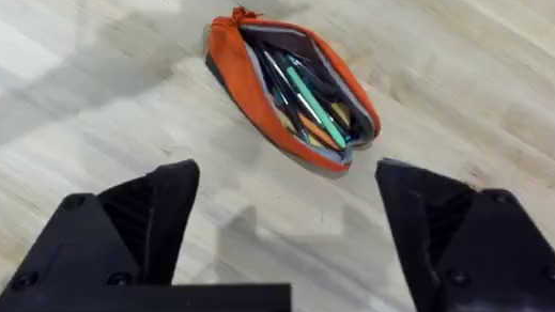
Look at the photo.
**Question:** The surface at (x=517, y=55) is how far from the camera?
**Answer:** 20.7 inches.

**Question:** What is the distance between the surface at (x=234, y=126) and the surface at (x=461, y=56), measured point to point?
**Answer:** Around 12.6 inches.

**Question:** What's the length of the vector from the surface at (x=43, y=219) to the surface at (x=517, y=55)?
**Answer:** Straight line: 25.0 inches.

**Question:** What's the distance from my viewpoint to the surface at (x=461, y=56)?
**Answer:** Approximately 20.4 inches.

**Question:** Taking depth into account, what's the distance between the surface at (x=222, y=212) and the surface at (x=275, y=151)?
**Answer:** Somewhere around 3.8 inches.

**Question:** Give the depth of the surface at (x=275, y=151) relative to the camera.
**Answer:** Approximately 18.9 inches.

